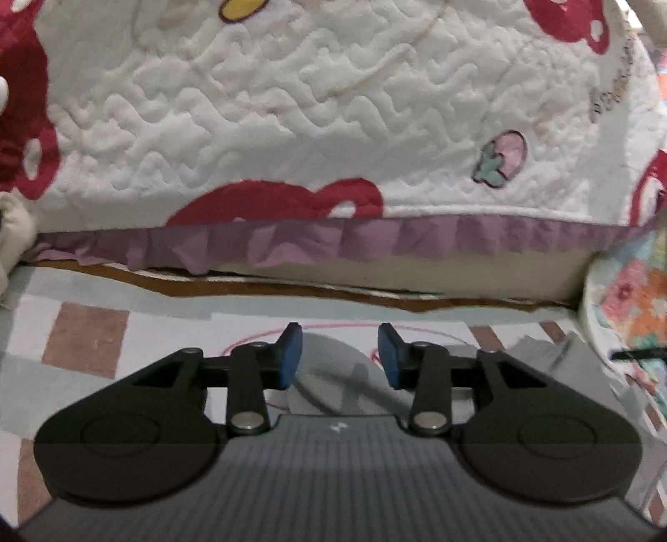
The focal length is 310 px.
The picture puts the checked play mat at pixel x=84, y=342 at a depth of 17.5 cm.
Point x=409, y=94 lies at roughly 22.7 cm from the camera.
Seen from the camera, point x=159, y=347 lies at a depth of 20.6 cm.
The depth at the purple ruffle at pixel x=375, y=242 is 30.3 cm.
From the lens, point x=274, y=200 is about 25.6 cm away.
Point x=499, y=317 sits 40.7 cm from the camera.
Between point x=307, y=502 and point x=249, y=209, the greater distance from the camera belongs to point x=249, y=209.
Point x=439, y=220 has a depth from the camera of 30.5 cm.
